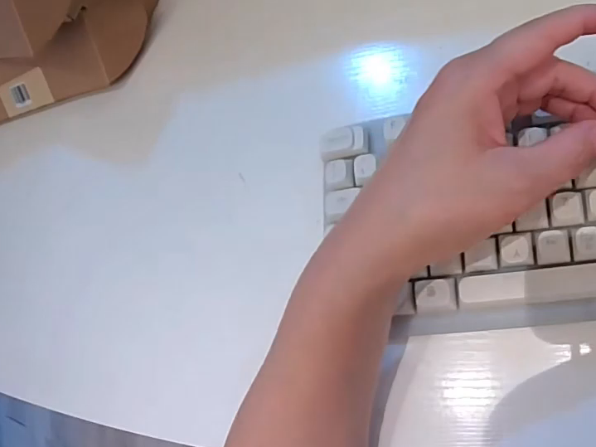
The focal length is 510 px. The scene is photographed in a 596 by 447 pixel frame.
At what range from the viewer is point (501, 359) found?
247mm

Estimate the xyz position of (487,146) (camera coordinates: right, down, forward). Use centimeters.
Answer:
(7.2, -3.1, 18.6)

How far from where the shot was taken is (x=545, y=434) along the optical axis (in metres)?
0.226

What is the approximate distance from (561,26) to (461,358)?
0.179 meters

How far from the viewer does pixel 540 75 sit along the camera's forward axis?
0.638 ft

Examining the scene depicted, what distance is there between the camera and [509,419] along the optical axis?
9.36 inches

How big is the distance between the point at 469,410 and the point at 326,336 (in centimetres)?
10.3

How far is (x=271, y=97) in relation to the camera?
375mm

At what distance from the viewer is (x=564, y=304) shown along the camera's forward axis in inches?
8.96

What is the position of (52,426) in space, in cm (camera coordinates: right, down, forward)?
(-96.0, 68.4, 162.2)

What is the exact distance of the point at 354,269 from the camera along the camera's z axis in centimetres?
19.9

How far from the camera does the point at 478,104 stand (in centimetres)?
18.1

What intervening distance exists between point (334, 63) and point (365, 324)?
209 mm

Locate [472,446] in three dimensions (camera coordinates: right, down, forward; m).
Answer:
(0.089, 0.121, 0.243)

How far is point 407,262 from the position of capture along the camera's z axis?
193 mm
